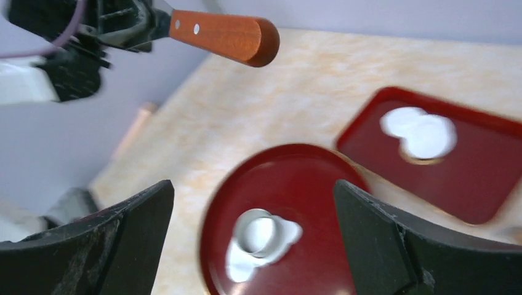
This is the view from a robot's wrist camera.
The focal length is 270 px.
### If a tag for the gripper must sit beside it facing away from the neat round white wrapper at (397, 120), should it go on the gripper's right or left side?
left

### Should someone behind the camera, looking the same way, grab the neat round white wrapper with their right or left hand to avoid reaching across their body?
right

